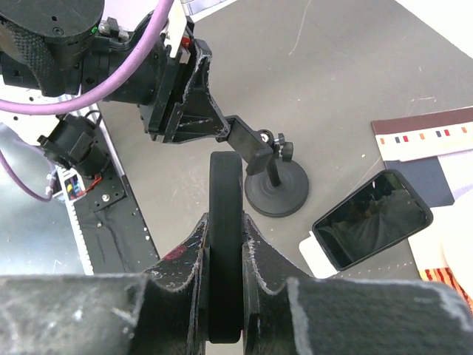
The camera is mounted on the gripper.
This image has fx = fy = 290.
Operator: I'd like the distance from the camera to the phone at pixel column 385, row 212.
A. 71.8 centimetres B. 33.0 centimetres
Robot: B
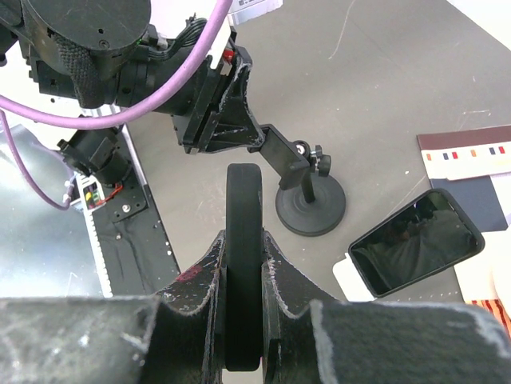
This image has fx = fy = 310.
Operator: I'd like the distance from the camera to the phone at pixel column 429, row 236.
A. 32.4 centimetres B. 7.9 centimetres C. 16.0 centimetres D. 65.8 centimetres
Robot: A
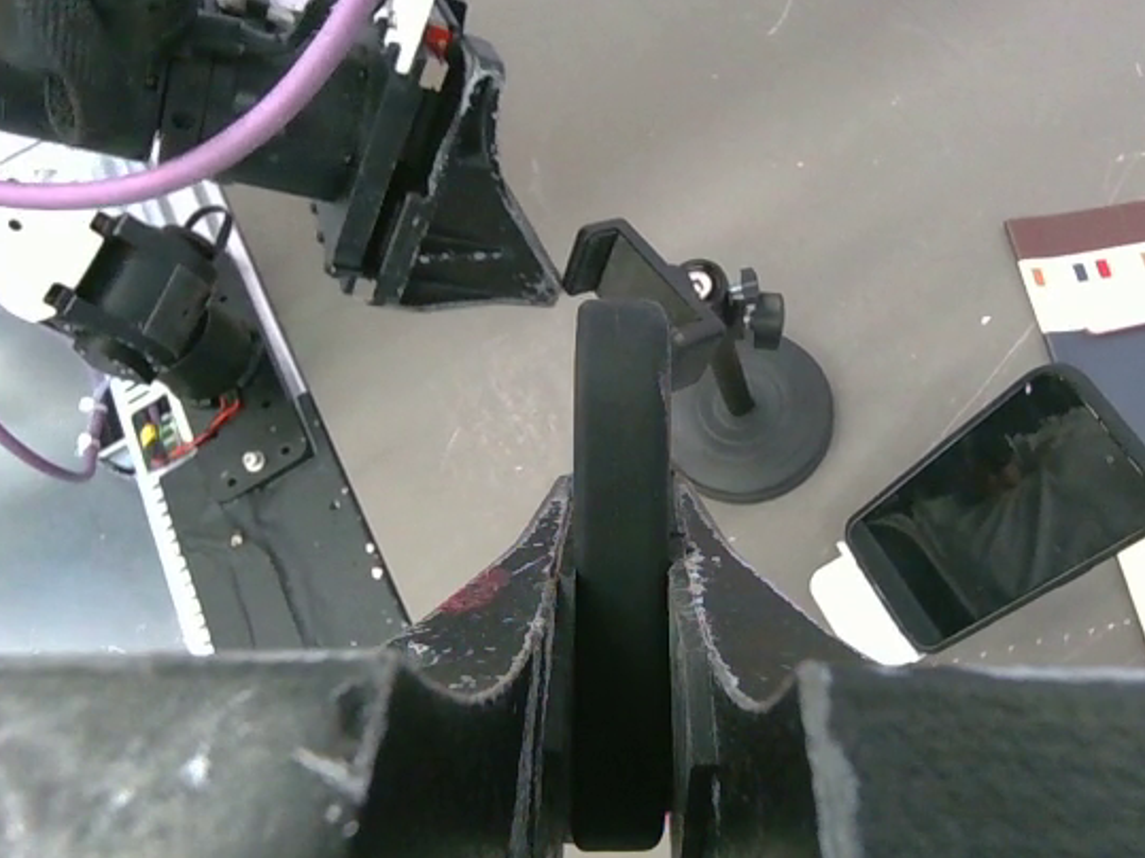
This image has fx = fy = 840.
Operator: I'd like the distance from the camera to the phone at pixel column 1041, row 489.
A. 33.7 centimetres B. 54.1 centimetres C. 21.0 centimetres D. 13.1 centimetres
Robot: A
